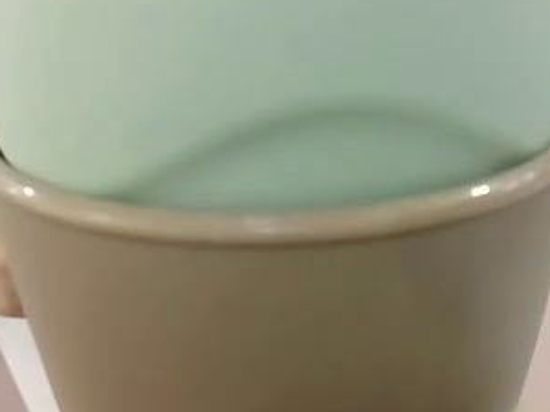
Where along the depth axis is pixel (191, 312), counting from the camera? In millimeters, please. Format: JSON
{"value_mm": 63}
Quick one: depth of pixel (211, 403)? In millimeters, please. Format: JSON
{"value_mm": 69}
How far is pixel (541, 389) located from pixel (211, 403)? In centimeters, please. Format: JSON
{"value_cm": 41}
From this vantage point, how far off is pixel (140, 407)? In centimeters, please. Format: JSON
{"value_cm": 7}
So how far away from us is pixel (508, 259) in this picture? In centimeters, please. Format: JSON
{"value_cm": 7}
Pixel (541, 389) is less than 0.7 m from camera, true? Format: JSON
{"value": true}
